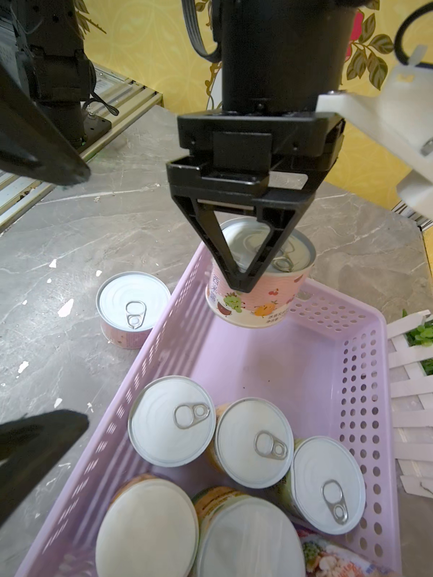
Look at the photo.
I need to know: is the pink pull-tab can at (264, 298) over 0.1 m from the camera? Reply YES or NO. YES
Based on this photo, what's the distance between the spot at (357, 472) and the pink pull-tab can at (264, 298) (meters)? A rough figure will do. 0.21 m
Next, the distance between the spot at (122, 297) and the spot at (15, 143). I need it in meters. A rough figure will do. 0.20 m
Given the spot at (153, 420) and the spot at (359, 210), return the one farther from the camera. the spot at (359, 210)
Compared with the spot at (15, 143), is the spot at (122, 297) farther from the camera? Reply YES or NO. YES
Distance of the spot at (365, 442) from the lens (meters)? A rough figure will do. 0.26 m
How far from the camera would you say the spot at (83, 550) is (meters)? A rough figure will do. 0.20 m
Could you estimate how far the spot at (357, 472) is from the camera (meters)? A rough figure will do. 0.24 m
